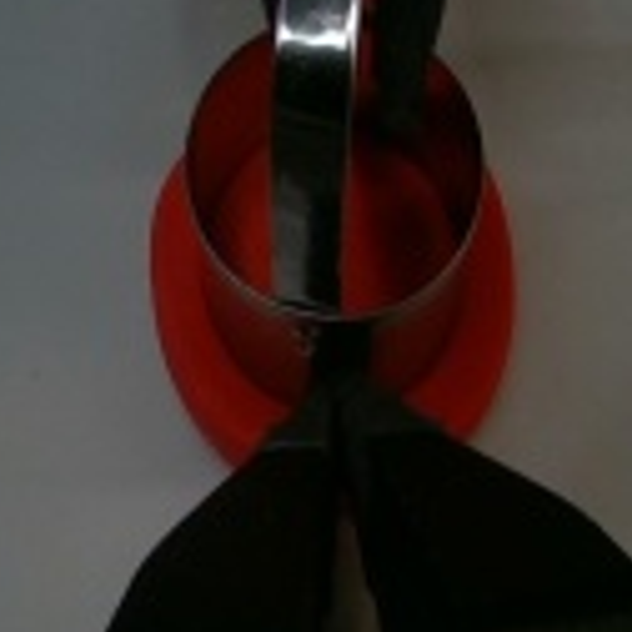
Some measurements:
Query: From the camera, how far is the point at (544, 27)? I need it in centimeters. Just the number.
Result: 20.8
Query: Need the closer of the point at (428, 624) and the point at (137, 132) to the camera.
Result: point at (428, 624)
Query: What is the distance between the camera and the point at (263, 574)? I need it in centimeters. Just the number.
Result: 8.4
Query: Which is at less depth: the point at (278, 408) or the point at (604, 303)?
Result: point at (278, 408)
Query: Give me the depth of the point at (458, 534). I need it in centimeters. Just the number.
Result: 8.9
Query: Q: distance between the point at (428, 624) and the point at (137, 132)? I need it in centimeters. Just the number.
Result: 13.1
